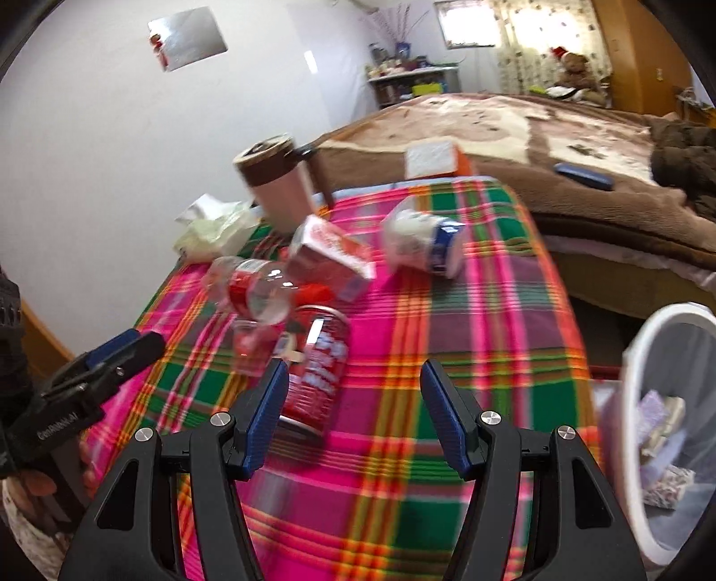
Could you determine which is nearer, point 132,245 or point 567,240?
point 567,240

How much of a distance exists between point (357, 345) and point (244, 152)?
30.0 cm

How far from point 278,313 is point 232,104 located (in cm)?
145.2

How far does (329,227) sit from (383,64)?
2.520 m

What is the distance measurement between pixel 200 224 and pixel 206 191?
38.52 inches

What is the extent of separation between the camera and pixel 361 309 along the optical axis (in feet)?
0.792

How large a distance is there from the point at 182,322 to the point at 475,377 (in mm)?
337

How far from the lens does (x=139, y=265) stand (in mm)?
943

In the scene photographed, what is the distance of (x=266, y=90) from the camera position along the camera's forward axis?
1.208 meters

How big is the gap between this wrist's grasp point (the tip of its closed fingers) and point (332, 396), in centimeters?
4.3

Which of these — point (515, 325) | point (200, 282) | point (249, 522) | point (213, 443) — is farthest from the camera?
point (200, 282)

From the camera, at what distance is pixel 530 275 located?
205mm

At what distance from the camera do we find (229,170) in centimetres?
121.4

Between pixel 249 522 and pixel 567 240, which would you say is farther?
pixel 567 240

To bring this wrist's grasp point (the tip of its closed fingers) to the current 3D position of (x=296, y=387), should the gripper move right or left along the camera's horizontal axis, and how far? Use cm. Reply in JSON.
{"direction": "left", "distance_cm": 3.2}

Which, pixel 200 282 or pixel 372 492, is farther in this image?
pixel 200 282

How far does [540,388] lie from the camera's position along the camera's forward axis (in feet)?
0.466

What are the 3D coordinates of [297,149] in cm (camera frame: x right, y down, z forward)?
(-6.6, -18.2, 30.2)

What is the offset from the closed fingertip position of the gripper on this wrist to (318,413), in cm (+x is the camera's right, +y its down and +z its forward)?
(-2.0, 3.1, 2.0)

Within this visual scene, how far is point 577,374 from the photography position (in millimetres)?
135

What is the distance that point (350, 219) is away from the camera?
0.356 metres

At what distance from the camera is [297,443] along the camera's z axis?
171 mm

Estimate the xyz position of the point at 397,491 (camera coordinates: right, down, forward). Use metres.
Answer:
(0.027, 0.114, 0.132)

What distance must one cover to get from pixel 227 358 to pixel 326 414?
143 millimetres

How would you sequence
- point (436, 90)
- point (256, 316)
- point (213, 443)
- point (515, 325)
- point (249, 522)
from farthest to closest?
1. point (436, 90)
2. point (256, 316)
3. point (515, 325)
4. point (249, 522)
5. point (213, 443)

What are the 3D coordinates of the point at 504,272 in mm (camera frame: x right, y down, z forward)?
(135, -22, 217)

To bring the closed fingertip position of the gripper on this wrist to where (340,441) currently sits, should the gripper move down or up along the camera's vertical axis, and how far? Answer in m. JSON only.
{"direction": "down", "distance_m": 0.059}
